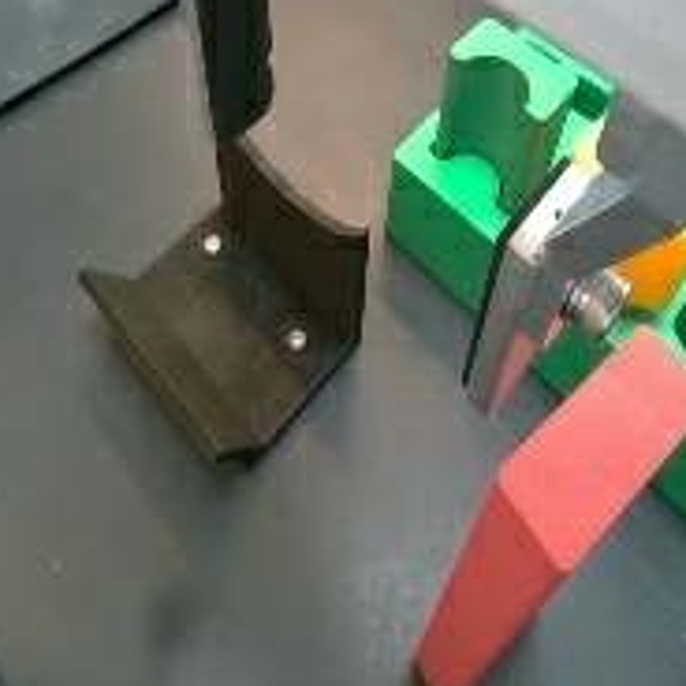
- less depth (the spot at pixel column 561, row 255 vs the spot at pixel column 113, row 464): The spot at pixel column 561, row 255
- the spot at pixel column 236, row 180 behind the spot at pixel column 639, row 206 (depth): 25.0 centimeters
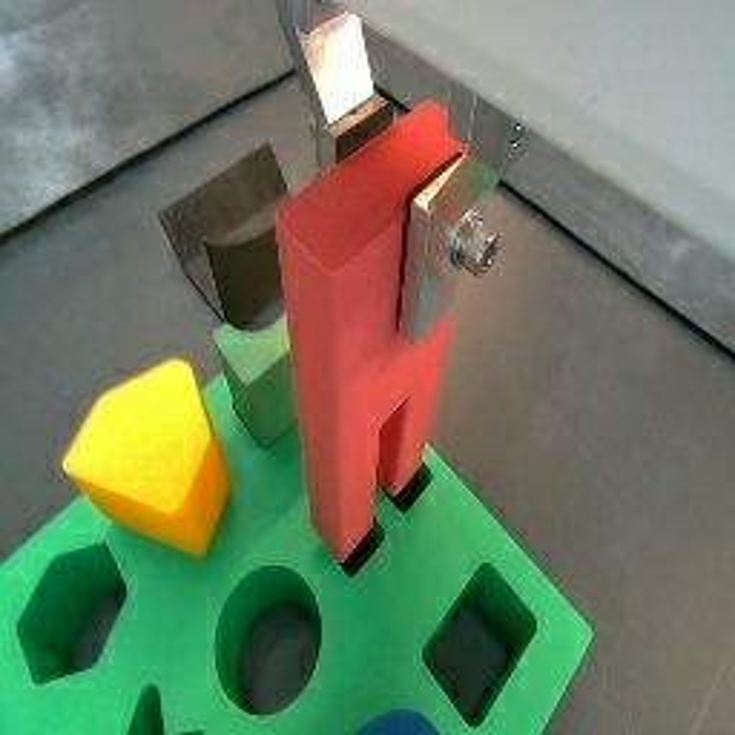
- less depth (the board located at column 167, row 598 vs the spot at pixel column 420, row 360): The spot at pixel column 420, row 360
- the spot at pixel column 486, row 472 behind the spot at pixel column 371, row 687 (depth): 10.5 centimeters
